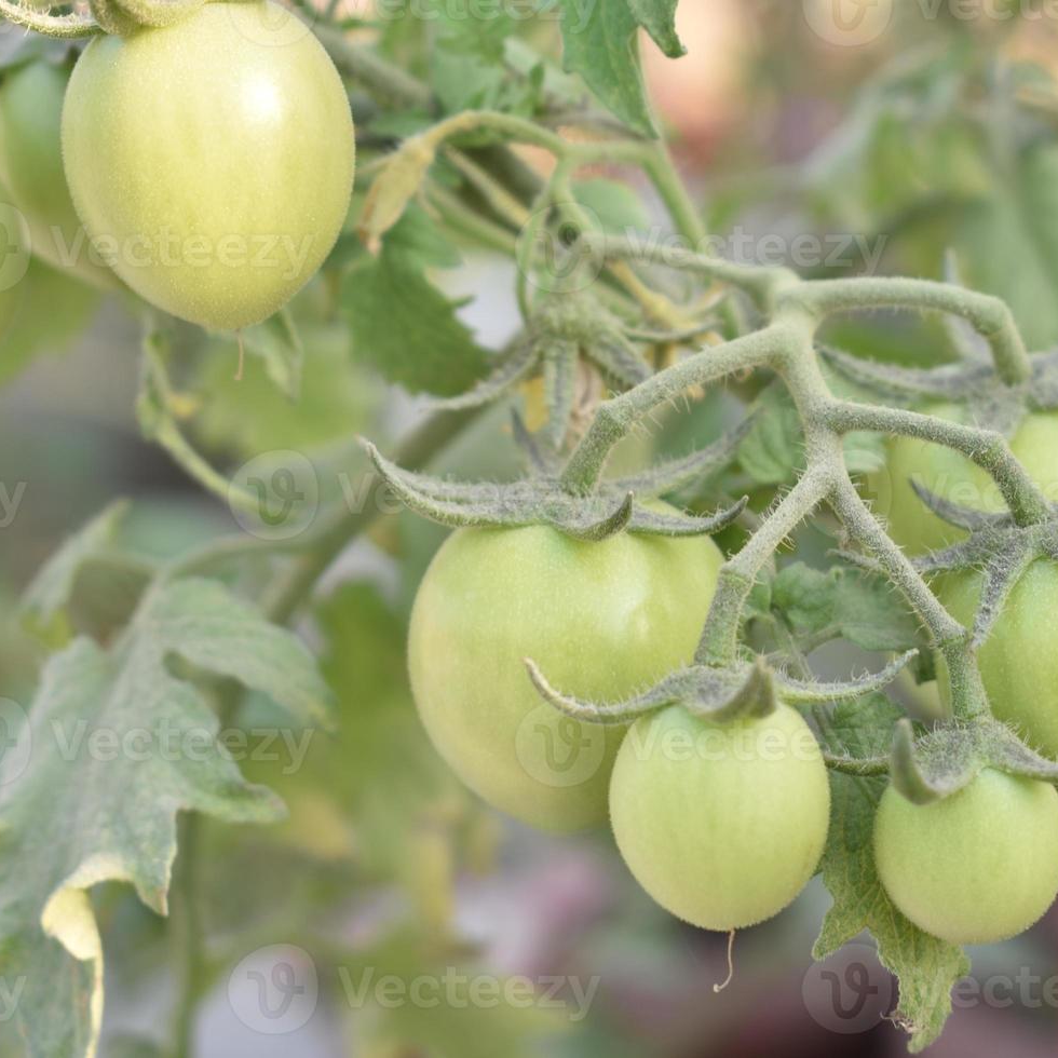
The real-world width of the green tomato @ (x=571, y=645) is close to five centimetres.
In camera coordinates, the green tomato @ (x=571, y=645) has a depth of thirty-seven centimetres.
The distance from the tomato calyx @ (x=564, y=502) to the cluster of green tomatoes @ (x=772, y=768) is six centimetres.
